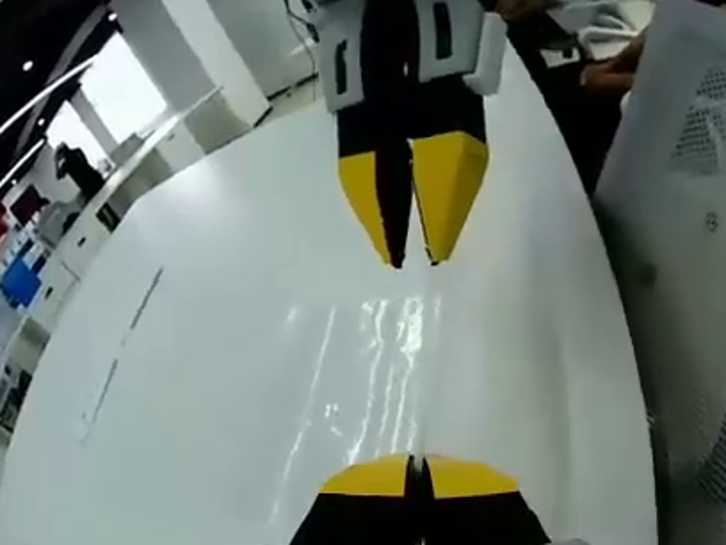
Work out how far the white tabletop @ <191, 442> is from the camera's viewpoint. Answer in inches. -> 10.4
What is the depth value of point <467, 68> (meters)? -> 0.120
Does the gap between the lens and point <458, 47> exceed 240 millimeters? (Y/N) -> N
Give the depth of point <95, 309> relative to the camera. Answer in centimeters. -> 56.2
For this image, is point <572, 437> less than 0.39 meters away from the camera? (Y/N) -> Y
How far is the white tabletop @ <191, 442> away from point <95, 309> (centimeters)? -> 46.7
